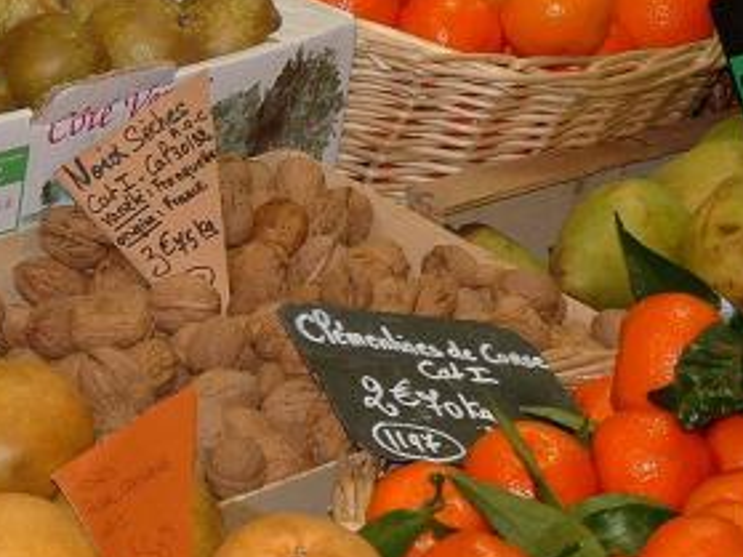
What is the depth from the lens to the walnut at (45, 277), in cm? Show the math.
Opposite edges: (13, 281), (88, 281)
Real size across the view ≈ 8.9 cm
Size in pixels = 88 − 13 = 75 px
Focal length ≈ 2060 px
Depth = focal length × real size / size in pixels = 2060 × 8.9 / 75 = 244.5 cm
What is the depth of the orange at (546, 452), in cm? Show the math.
Opposite edges: (472, 446), (598, 488)
Real size across the view ≈ 13.4 cm
Size in pixels = √((598 − 472)² + (488 − 446)²) = 133 px
Depth = focal length × real size / size in pixels = 2060 × 13.4 / 133 = 207.5 cm
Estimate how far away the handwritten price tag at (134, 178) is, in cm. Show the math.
Opposite edges: (203, 74), (203, 283)
Real size across the view ≈ 24.4 cm
Size in pixels = 283 − 74 = 209 px
Depth = focal length × real size / size in pixels = 2060 × 24.4 / 209 = 240.5 cm
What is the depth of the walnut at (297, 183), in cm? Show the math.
Opposite edges: (300, 152), (300, 206)
Real size across the view ≈ 6.8 cm
Size in pixels = 206 − 152 = 54 px
Depth = focal length × real size / size in pixels = 2060 × 6.8 / 54 = 259.4 cm
